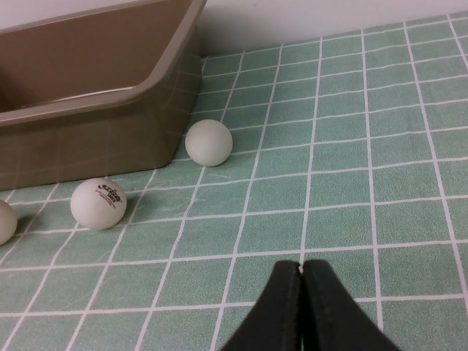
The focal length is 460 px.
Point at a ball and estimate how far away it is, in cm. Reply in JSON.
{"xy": [209, 140], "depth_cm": 38.0}
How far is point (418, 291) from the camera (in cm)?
26.2
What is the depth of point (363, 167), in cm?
35.5
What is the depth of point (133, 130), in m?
0.375
